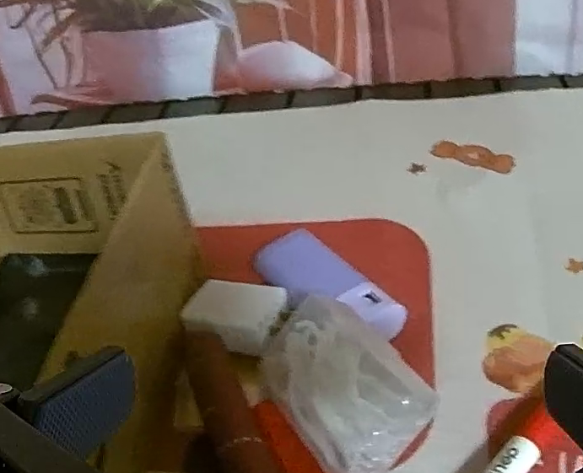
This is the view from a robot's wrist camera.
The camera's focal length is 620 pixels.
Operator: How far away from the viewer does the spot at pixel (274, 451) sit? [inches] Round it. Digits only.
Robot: 10
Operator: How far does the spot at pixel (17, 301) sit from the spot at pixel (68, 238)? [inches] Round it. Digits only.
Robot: 2
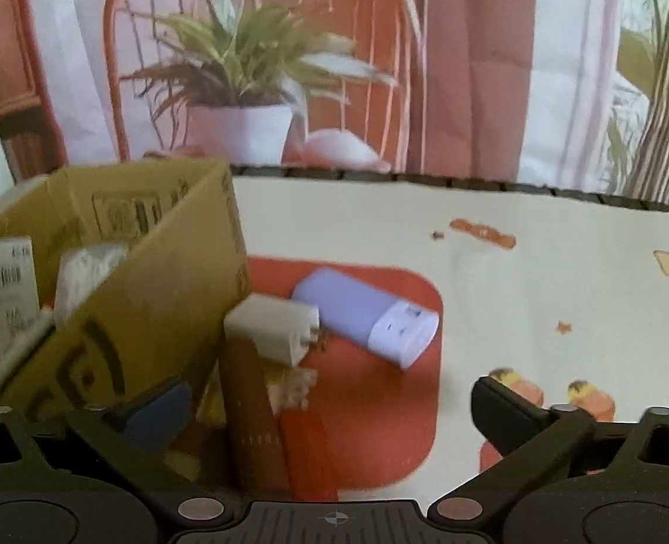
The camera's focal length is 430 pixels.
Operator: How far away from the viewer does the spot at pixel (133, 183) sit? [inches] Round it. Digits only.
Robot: 11
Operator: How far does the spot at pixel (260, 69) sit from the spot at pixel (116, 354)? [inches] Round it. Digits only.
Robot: 15
